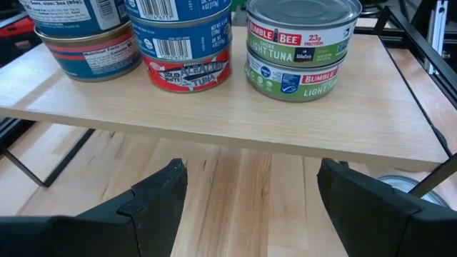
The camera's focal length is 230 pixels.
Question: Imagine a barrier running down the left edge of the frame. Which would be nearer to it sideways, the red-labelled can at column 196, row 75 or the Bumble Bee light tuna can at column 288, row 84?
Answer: The red-labelled can.

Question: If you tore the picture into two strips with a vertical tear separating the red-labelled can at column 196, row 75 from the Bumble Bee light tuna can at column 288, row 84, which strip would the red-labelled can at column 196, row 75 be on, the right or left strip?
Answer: Left.

